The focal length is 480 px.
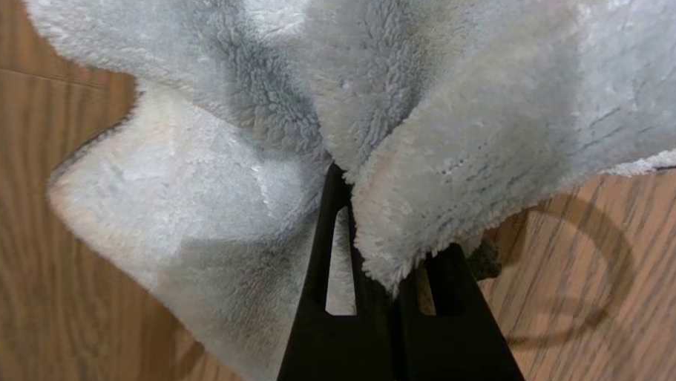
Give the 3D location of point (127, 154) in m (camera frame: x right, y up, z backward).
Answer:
(-0.064, 0.011, -0.144)

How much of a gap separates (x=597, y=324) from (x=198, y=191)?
148 millimetres

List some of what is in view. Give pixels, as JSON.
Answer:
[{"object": "cloth", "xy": [453, 62]}]

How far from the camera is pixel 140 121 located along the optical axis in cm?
14.4

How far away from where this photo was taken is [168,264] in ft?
0.47

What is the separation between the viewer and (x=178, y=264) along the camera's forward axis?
144 millimetres

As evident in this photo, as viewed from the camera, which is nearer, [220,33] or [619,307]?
[220,33]

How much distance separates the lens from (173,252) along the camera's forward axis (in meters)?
0.14

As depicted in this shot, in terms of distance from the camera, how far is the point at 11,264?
18.8cm

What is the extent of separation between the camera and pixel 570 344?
178mm

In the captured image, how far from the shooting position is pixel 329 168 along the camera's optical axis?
0.13 meters

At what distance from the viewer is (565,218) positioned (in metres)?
0.16

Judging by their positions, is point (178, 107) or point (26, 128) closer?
point (178, 107)

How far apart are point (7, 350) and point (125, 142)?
0.433 feet

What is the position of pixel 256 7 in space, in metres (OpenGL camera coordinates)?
(-0.021, 0.046, -0.119)

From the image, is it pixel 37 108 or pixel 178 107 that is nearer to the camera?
pixel 178 107

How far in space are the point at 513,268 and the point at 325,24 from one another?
0.11 metres
